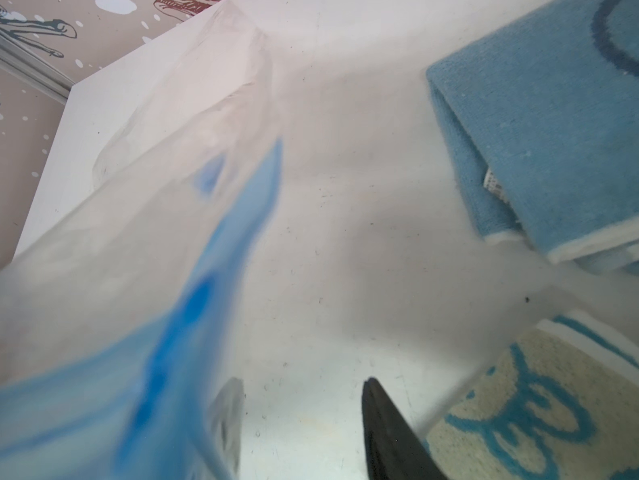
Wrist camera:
Query: how do i move the hand so it points straight at the beige patterned towel near <536, 416>, left/right and up/down
I need it in centimetres. Tell me briefly.
Result: About 9.8 cm right and 2.5 cm down.
Query: If the hand keeps moving straight where it points, how far until the fingertips are level with the beige patterned towel near <536, 416>, in centimetres? Tell me briefly.
Result: About 0.8 cm, forward only.
